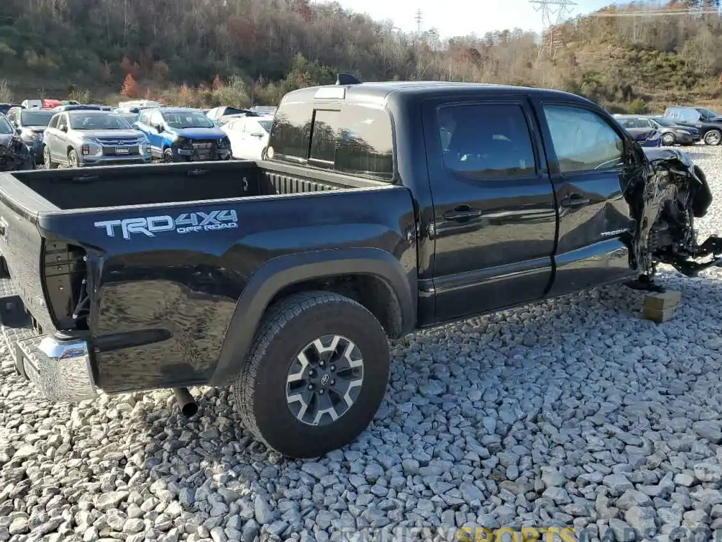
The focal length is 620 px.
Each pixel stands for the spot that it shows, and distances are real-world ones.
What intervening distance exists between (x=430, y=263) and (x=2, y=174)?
2.78 metres

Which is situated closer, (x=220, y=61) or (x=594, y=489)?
(x=594, y=489)

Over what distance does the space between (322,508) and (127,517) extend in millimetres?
917

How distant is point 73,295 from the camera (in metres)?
2.79

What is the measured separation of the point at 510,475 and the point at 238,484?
1412mm

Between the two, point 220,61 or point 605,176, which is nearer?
point 605,176

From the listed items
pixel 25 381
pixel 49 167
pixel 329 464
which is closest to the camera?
pixel 329 464

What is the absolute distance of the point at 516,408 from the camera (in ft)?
13.0

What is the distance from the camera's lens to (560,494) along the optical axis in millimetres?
3094

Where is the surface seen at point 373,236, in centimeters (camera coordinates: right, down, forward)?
(7, -19, 343)

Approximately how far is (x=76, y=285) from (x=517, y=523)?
229 centimetres

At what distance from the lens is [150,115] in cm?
1798

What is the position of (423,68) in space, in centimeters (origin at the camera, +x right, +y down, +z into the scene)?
(736, -2400, 7381)

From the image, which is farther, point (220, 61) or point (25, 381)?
point (220, 61)

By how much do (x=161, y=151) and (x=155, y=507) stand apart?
15250 millimetres

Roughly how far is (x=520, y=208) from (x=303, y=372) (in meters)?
1.86

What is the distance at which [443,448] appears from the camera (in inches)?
138

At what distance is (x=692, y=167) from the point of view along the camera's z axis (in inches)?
226

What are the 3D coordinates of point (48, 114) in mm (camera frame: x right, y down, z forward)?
(-9580, -4789, 18949)

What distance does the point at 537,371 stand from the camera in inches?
177

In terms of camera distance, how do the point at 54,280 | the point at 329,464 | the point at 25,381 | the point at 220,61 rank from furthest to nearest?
the point at 220,61, the point at 25,381, the point at 329,464, the point at 54,280

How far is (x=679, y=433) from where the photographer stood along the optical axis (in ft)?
11.9

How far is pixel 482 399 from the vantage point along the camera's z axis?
4082 mm
